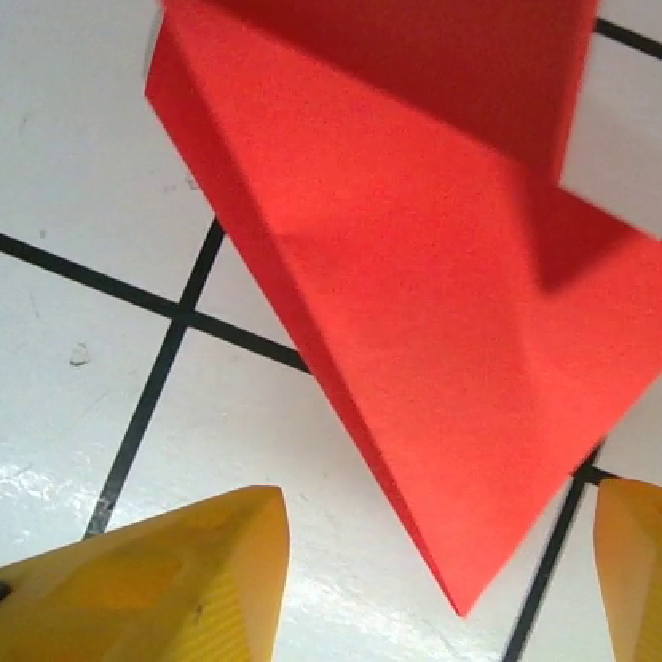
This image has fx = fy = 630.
- end-effector offset to the red paper at pixel (367, 67): Left 16 millimeters / up 52 millimeters / forward 85 millimeters
